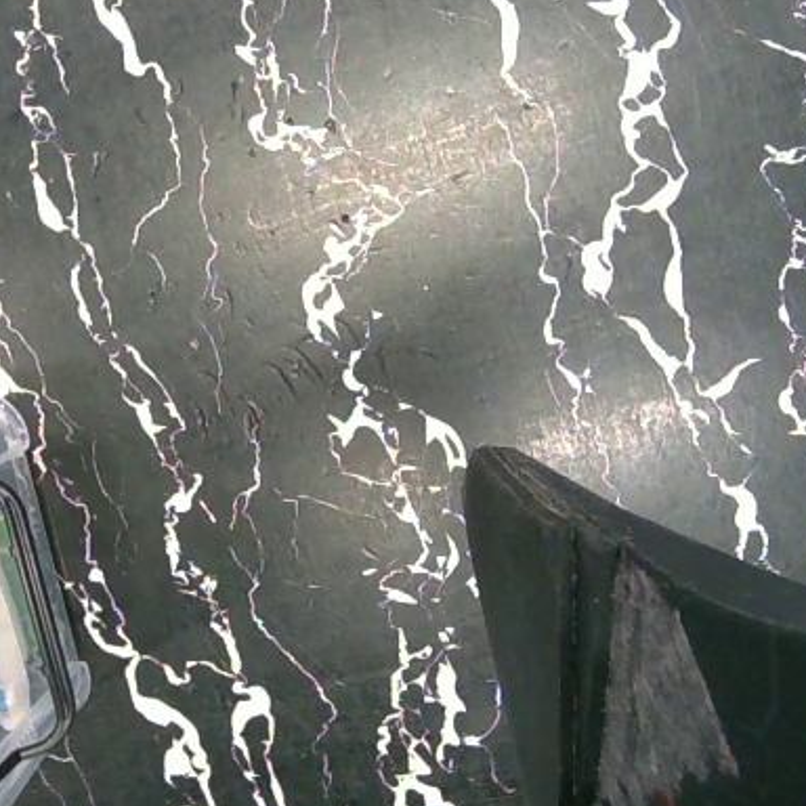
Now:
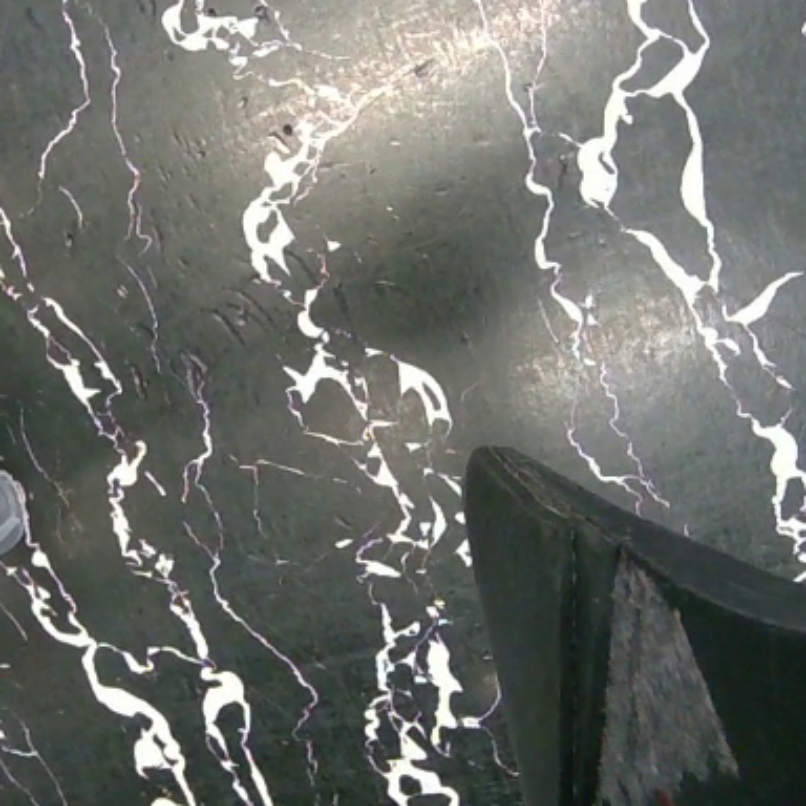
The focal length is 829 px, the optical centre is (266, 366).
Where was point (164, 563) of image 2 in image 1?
[209, 583]
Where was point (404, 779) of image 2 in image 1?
[409, 793]
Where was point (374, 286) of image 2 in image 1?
[409, 351]
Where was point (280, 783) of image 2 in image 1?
[296, 794]
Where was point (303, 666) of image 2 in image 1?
[325, 683]
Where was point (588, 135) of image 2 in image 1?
[590, 238]
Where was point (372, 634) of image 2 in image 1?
[389, 656]
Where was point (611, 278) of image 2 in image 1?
[606, 355]
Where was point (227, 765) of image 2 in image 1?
[249, 775]
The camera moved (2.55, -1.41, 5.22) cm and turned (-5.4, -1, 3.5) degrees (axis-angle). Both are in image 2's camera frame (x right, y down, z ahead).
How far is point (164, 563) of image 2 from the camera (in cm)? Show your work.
In image 1: (209, 583)
Lens distortion: small
Corrected for the turn = (209, 583) rotated by (5.4, 1, -3.5) degrees = (235, 504)
Parallax in x = 235 − 164 = 71 px
Pixels from centre = 235 − 266 = -31 px
Depth = (focal length × move right − pixels from centre × move ahead) ÷ parallax = (829 × 2.55 − (-31) × 5.22) ÷ 71 = (2113.95 − (-161.82)) ÷ 71 = 2275.77 ÷ 71 = 32.1 cm
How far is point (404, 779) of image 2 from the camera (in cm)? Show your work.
In image 1: (409, 793)
Lens distortion: small
Corrected for the turn = (409, 793) rotated by (5.4, 1, -3.5) degrees = (440, 690)
Parallax in y = 690 − 779 = -89 px
Pixels from centre = 690 − 366 = 324 px
Depth = (focal length × move down − pixels from centre × move ahead) ÷ parallax = (829 × (-1.41) − 324 × 5.22) ÷ (-89) = (-1168.89 − 1691.28) ÷ (-89) = -2860.17 ÷ (-89) = 32.1 cm
